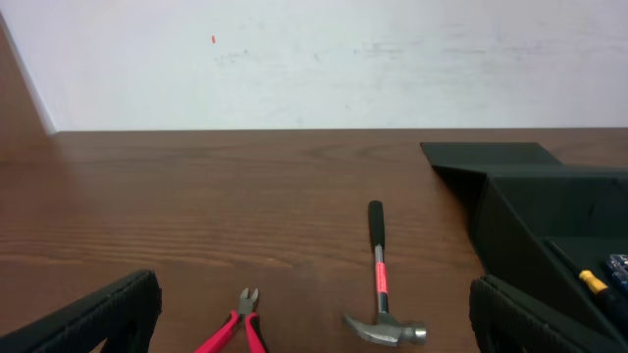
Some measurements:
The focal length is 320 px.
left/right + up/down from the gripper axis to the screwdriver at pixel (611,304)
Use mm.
right: 243 mm and down: 135 mm
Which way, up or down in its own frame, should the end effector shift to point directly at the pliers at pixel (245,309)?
down
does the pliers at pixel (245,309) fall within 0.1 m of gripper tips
nope
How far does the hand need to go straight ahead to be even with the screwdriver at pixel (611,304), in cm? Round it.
12 cm
